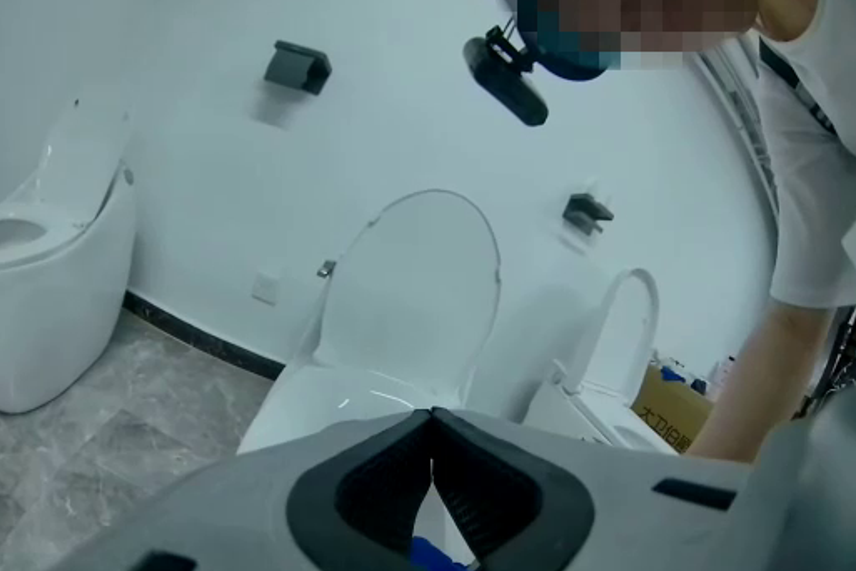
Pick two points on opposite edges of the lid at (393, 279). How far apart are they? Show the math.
True span ≈ 34.6 cm
Opposite edges: (337, 263), (496, 308)
Span in pixels = √((496 - 337)² + (308 - 263)²) = 165 px
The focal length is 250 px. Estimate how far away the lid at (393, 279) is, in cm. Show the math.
Distance from the camera = focal length × true span / span in pixels = 250 × 34.6 / 165 = 52.4 cm
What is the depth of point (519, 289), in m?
0.913
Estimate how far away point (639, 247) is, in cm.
98.1
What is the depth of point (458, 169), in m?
0.774
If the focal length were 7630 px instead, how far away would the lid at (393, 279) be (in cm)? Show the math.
Distance from the camera = focal length × true span / span in pixels = 7630 × 34.6 / 165 = 1600.0 cm
